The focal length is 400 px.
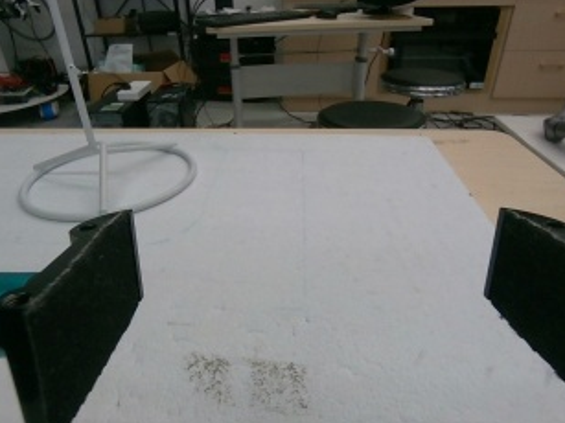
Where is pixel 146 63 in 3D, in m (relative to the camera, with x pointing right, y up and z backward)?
(-0.895, 0.973, -2.596)

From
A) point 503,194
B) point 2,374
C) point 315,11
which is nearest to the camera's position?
point 2,374

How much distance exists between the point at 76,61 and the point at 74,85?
311.6cm

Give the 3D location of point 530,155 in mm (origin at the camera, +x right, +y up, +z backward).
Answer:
(251, 57, -410)

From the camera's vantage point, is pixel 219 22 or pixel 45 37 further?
pixel 45 37

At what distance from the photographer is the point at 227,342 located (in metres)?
0.183

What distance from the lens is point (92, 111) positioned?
151.6 cm

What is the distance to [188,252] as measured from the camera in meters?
0.243

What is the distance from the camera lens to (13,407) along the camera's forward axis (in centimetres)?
15.4

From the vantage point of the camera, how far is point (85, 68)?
9.464 ft

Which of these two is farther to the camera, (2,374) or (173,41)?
(173,41)

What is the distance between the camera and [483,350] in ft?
0.591

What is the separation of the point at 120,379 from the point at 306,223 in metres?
0.149

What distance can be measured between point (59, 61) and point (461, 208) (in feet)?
10.857

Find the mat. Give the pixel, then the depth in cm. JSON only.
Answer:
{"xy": [249, 377], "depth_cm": 16.7}

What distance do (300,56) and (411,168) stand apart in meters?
2.277

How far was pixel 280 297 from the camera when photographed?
20.9 cm

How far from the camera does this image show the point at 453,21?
235.7 cm
